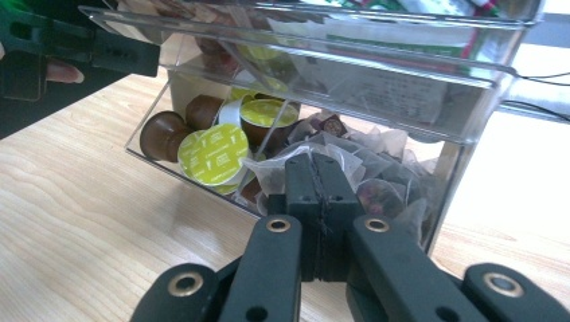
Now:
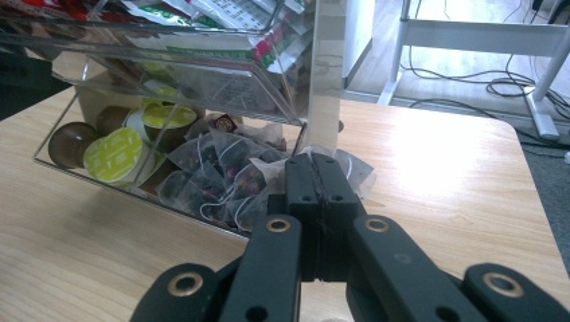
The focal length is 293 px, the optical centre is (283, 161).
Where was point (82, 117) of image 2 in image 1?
[171, 105]
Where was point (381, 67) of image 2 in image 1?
hidden
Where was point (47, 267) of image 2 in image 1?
[133, 265]
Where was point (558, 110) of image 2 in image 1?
out of view
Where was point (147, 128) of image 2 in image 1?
[245, 124]
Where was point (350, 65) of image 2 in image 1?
hidden
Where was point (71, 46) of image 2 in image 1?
[187, 28]
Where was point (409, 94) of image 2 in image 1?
hidden
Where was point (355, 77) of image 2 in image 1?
hidden
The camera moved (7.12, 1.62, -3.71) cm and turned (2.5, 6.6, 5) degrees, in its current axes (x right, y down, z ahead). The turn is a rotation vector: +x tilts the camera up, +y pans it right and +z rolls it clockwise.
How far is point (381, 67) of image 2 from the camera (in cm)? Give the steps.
In image 1: hidden, so can't triangulate
Estimated depth ≈ 206.3 cm
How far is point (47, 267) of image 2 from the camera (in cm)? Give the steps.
In image 1: (133, 265)
Lens distortion: small
Without the rotation = (133, 265) rotated by (-2.5, -6.6, -5) degrees = (96, 303)
Disparity in x = 96 - 47 = 49 px
Pixels from centre = 96 - 283 = -187 px
Depth = (focal length × move right - pixels from centre × move ahead) / disparity = (293 × 7.12 - (-187) × (-3.71)) / 49 = (2086.16 - 693.77) / 49 = 1392.39 / 49 = 28.4 cm
